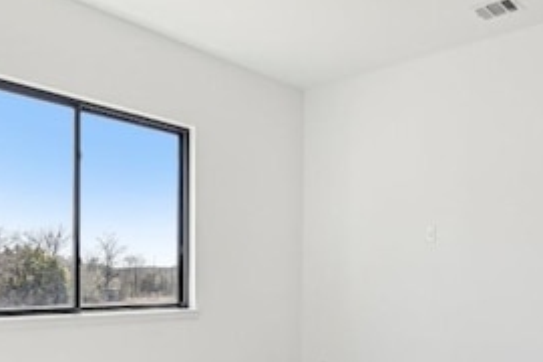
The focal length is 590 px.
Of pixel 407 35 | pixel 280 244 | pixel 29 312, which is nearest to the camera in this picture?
pixel 29 312

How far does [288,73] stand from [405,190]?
4.83 feet

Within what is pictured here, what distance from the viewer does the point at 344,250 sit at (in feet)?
17.1

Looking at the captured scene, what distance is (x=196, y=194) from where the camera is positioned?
4.80 meters

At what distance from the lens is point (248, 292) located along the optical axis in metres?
5.05

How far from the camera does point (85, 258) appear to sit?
416cm

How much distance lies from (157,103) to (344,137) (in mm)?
1677

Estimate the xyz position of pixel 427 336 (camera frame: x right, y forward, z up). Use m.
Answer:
(1.25, 4.48, -1.25)

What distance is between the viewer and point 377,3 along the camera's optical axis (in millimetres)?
4045

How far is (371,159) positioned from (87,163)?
2.28m

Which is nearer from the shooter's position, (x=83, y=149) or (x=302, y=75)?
(x=83, y=149)

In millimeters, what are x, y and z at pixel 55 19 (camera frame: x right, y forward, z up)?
(-1329, 4130, 977)

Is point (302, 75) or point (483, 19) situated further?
point (302, 75)

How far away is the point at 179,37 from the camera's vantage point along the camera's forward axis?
474cm

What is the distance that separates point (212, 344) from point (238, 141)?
67.6 inches

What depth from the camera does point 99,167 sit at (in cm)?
437

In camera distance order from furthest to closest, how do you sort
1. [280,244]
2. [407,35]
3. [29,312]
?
[280,244] > [407,35] > [29,312]

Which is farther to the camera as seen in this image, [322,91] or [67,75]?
[322,91]

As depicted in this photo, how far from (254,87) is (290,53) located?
0.57 metres

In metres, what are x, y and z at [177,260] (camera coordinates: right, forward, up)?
(-0.72, 4.74, -0.65)

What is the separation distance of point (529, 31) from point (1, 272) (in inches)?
153

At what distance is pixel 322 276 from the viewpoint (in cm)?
535

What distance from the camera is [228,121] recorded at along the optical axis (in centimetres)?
512
